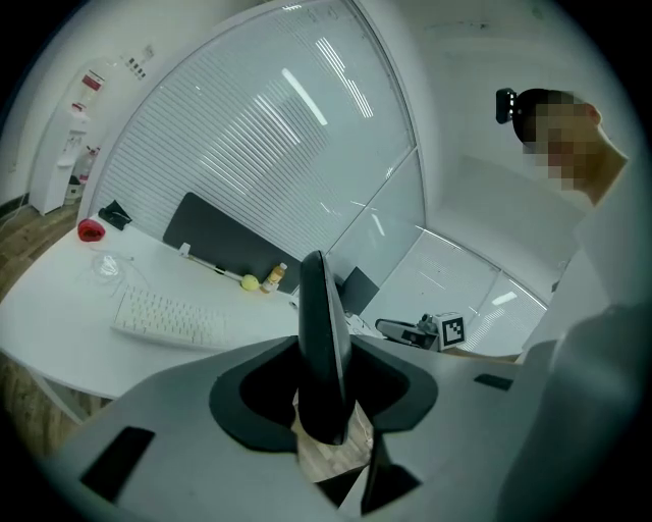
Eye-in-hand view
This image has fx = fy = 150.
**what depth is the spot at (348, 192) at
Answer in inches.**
32.7 inches

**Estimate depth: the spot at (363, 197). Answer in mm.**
917 millimetres

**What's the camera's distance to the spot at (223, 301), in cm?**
47.6 centimetres

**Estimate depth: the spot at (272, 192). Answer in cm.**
58.9 centimetres

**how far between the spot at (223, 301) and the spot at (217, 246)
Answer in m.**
0.225 metres

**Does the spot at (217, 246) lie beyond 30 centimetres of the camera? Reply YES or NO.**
YES

